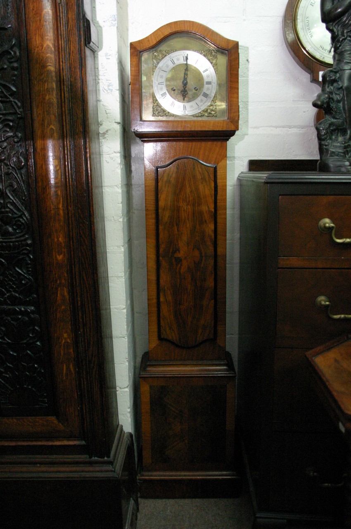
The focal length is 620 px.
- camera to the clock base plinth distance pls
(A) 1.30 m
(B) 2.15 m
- B
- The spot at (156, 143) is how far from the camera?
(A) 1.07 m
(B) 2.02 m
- B
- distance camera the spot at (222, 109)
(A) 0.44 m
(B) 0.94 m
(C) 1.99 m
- C
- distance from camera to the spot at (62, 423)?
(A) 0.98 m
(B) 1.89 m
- B
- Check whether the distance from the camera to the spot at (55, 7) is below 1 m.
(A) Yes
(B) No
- B
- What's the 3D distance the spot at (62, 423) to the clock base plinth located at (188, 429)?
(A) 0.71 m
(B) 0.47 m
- B
